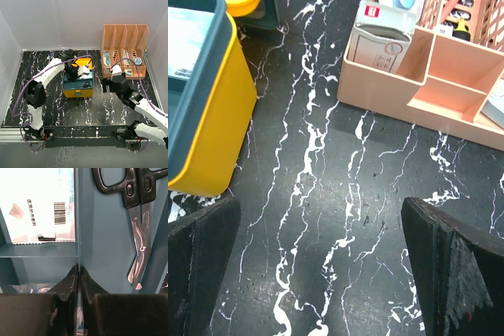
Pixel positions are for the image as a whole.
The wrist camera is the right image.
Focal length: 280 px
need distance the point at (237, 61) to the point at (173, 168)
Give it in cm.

That's roughly 11 centimetres.

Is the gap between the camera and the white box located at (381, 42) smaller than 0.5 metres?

Yep

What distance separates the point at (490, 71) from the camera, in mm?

306 millimetres or so.

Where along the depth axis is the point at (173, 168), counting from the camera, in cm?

Its depth is about 19 centimetres.

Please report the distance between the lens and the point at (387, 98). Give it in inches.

12 inches or so.

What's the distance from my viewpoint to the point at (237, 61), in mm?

Maybe 244 millimetres.

